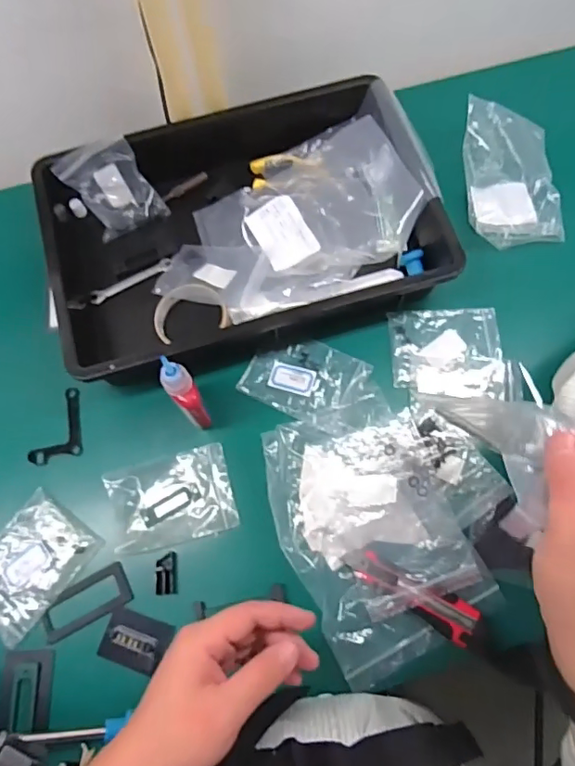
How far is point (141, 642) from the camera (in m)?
0.518
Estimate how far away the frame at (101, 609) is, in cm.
56.2
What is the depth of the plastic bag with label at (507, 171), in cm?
68.0
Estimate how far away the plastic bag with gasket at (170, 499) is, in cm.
57.2
